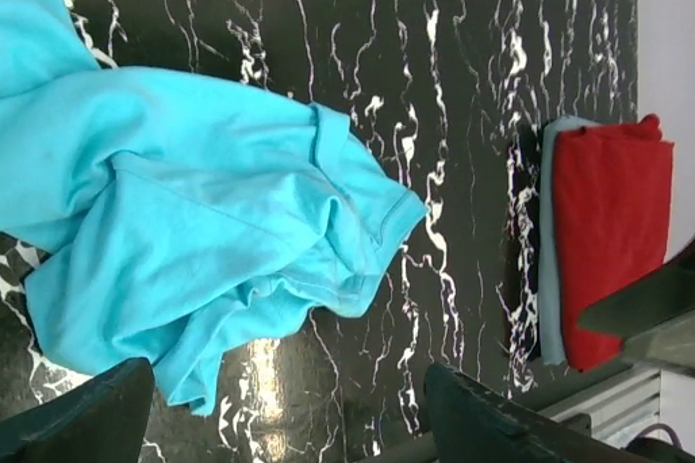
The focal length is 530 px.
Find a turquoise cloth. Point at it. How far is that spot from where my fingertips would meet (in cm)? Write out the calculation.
Where the fingertips would meet: at (288, 372), depth ≈ 14.9 cm
Turquoise cloth: at (202, 210), depth ≈ 29.2 cm
Forward = object depth - fingertip depth = 29.2 - 14.9 = 14.3 cm
Right of the fingertips ≈ -5.0 cm
Down from the fingertips ≈ -7.1 cm
Straight-line distance = sqrt(forward^2 + right^2 + down^2) = sqrt(14.3^2 + (-5.0)^2 + (-7.1)^2) = 16.7 cm
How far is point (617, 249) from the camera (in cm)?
56.1
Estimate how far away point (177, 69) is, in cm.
32.8
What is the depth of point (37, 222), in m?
0.271
